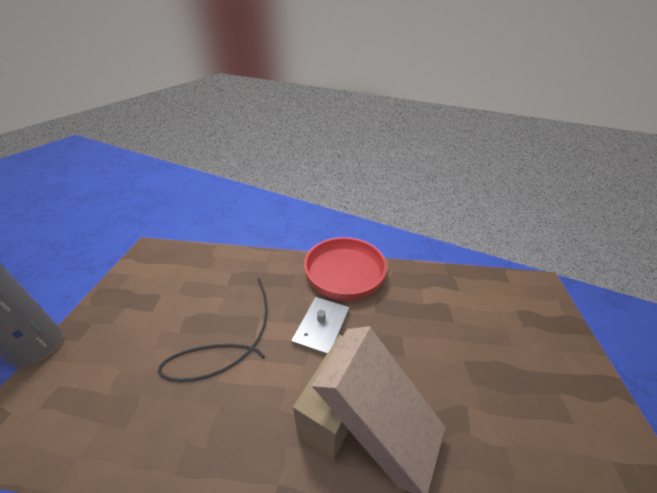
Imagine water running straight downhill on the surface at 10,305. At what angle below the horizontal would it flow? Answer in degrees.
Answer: 90°
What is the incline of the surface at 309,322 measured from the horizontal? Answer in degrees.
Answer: 0°
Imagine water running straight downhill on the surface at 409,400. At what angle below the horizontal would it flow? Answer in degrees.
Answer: 48°
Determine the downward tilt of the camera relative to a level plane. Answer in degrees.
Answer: 40°
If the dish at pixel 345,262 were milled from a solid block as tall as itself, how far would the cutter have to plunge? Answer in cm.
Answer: 1.7cm
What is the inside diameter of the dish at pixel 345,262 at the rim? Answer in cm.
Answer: 10.9cm
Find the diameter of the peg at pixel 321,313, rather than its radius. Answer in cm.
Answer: 1.0cm
